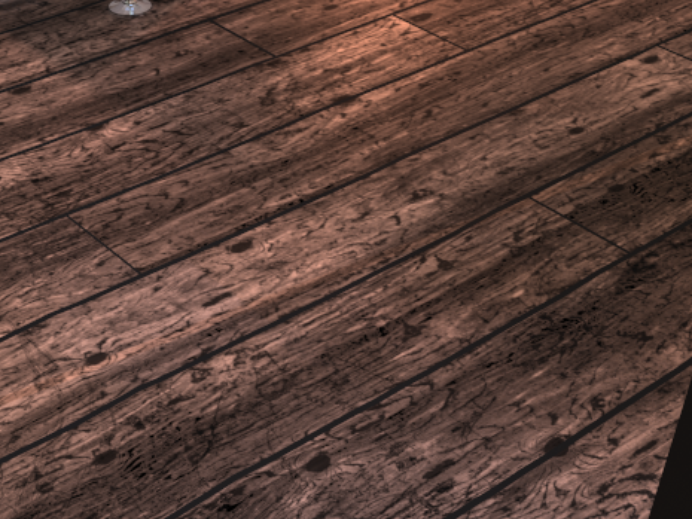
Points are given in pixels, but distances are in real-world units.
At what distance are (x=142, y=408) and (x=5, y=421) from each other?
0.58ft

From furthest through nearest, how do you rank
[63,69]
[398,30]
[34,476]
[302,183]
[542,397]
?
[398,30], [63,69], [302,183], [542,397], [34,476]

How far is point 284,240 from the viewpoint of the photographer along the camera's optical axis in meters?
2.03

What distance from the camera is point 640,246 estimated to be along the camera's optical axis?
2049 millimetres

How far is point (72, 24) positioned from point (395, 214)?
0.90m

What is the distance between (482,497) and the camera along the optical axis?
163 cm

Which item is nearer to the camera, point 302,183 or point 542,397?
point 542,397

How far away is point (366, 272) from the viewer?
197cm

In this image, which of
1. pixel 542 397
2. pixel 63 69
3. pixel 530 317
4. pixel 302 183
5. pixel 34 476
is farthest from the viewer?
pixel 63 69

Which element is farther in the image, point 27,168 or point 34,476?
point 27,168

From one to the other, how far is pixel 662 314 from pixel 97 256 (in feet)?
2.74

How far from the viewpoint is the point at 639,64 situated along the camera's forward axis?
253cm

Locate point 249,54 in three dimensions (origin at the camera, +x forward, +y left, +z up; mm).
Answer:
(2521, 186, 395)

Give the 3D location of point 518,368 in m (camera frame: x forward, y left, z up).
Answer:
(1.81, -0.23, -0.15)

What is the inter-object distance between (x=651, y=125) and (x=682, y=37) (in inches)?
14.4

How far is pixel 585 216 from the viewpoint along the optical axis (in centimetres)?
211

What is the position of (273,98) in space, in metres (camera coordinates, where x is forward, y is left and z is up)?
(2.38, 0.13, 0.29)

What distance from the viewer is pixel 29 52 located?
98.5 inches

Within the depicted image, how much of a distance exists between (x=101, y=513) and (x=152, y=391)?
0.71ft

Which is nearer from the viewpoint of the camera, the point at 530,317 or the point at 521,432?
the point at 521,432

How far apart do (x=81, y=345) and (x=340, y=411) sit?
0.38 m

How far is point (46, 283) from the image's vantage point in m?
1.92

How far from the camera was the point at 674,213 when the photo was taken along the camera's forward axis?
2.12 meters
